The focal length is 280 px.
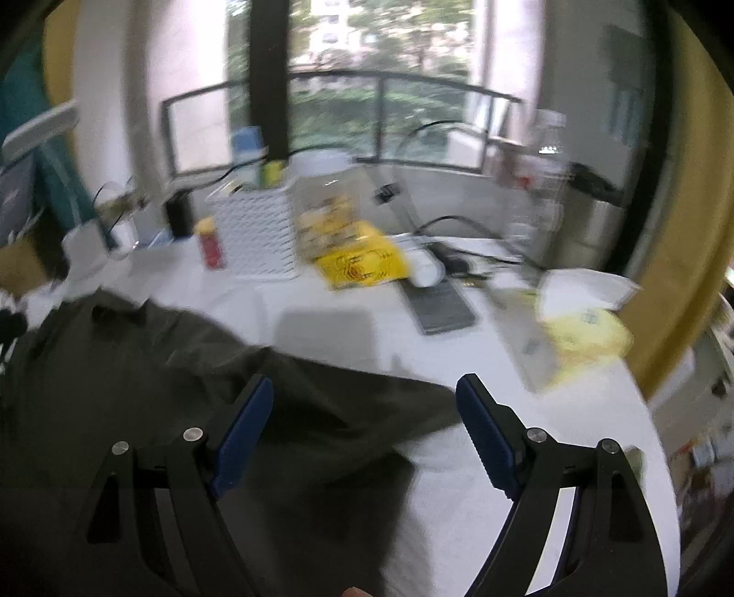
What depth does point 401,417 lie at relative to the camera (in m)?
0.180

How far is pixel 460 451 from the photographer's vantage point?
18.0 centimetres

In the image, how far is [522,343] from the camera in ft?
0.760

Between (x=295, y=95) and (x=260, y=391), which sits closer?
(x=260, y=391)

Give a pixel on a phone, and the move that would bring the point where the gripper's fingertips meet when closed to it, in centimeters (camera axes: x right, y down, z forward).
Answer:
[436,303], offset (7.8, -3.2, 17.0)

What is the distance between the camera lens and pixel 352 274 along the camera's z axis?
11.90 inches

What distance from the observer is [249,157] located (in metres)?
0.296

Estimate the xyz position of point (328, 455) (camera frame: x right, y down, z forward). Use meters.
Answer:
(-0.024, 0.105, 0.168)

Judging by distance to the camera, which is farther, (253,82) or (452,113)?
(452,113)

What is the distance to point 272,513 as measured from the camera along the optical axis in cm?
13.7

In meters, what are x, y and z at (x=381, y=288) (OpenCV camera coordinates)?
(0.022, -0.013, 0.329)

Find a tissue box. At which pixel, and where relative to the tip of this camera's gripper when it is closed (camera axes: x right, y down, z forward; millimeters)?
(582, 330), offset (189, -9, 62)

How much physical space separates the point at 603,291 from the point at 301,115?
0.446 m

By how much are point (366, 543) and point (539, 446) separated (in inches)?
5.37

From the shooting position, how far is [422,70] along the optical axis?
1.043 ft

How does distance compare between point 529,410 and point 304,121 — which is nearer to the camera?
point 529,410

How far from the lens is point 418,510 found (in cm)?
14.8

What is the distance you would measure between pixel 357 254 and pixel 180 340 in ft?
0.709

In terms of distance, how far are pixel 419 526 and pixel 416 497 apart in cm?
2.2
